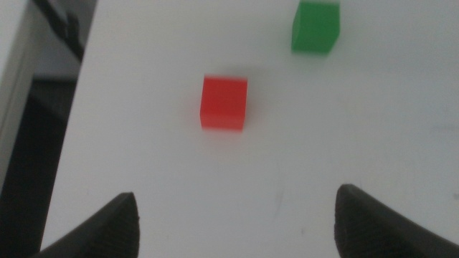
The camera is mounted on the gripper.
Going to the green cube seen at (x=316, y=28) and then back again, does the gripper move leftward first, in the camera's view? No
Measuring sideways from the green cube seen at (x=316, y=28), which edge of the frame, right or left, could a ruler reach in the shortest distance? Right
